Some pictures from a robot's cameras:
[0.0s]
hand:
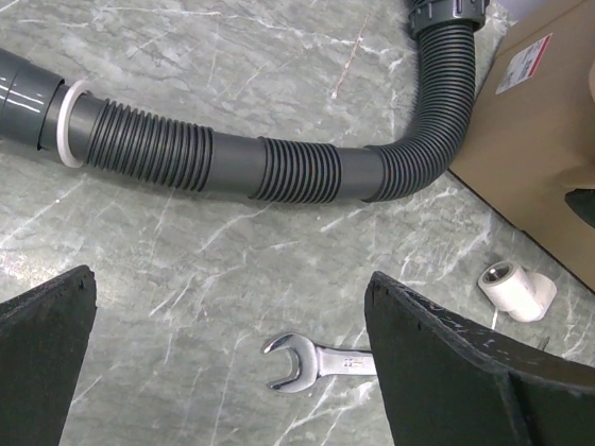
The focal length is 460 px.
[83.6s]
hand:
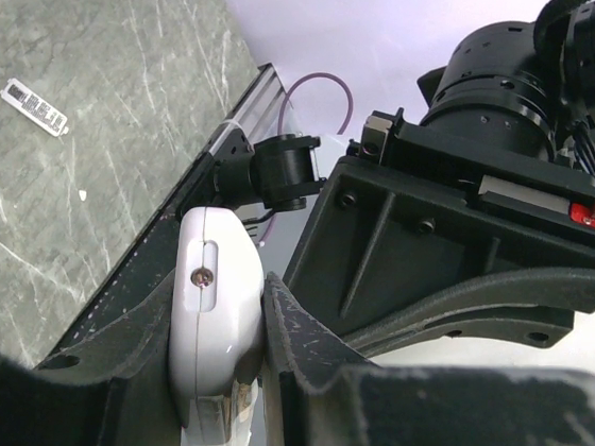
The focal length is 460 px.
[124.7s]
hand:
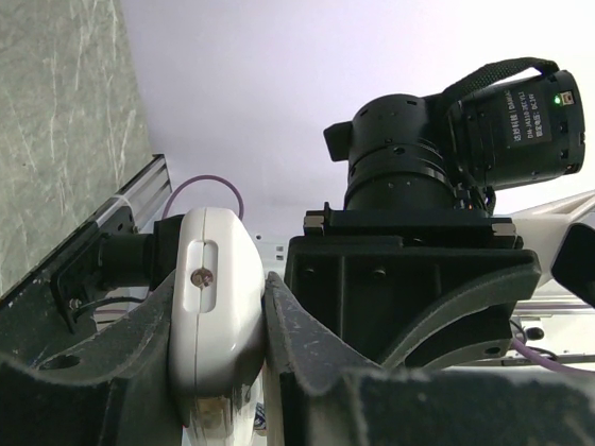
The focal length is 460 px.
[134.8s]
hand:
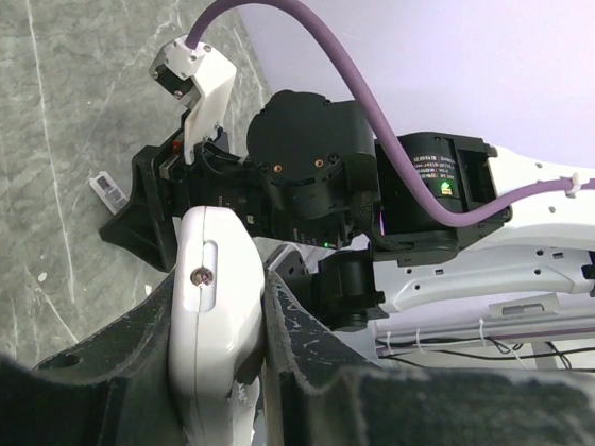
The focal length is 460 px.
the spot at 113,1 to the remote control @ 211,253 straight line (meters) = 0.47
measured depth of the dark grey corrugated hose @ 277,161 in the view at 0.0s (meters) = 0.32
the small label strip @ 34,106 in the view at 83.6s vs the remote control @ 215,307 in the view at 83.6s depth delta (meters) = 0.28
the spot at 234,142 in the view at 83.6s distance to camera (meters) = 0.65
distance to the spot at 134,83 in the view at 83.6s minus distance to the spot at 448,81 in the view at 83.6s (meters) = 0.28
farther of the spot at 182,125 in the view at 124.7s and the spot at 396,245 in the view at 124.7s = spot at 182,125 in the view at 124.7s
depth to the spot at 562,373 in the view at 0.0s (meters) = 0.08
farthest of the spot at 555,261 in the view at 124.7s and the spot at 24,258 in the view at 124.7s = spot at 24,258 in the view at 124.7s
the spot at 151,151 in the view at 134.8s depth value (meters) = 0.30
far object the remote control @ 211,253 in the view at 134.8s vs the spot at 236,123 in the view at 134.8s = spot at 236,123 in the view at 134.8s
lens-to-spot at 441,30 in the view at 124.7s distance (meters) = 0.68
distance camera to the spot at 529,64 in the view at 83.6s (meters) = 0.21
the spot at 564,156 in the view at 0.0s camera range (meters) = 0.35
